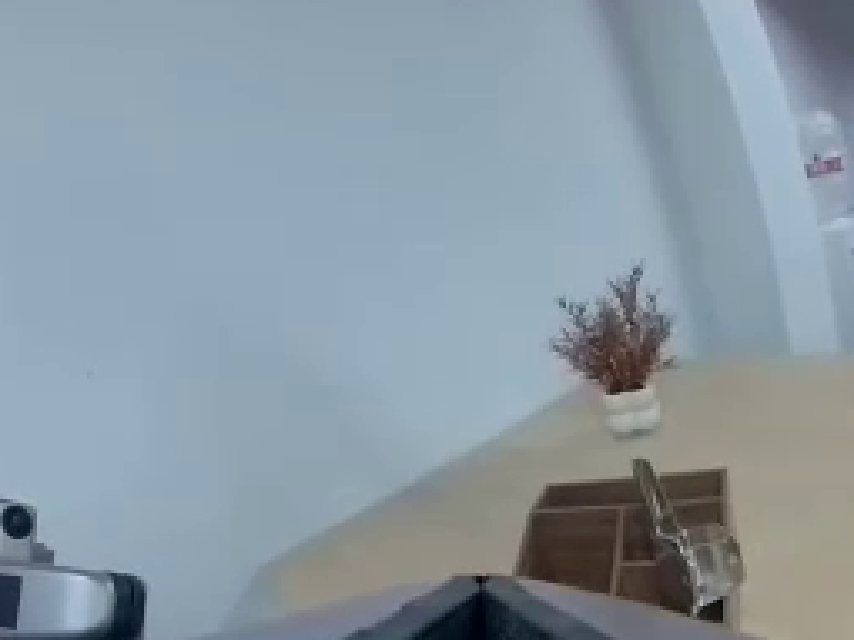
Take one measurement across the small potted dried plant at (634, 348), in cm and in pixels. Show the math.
True size ≈ 16.0 cm
Edge pixels: (585, 377), (672, 327)
Size in pixels = sqrt((672 - 585)^2 + (377 - 327)^2) = 100 px
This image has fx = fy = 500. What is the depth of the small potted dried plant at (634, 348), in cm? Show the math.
Distance from the camera = focal length * true size / size in pixels = 500 * 16.0 / 100 = 80.0 cm
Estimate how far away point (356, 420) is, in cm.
83.3
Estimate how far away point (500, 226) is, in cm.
101.9
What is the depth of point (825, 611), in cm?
36.3
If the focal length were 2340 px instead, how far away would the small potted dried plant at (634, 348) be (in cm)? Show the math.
Distance from the camera = focal length * true size / size in pixels = 2340 * 16.0 / 100 = 374.4 cm
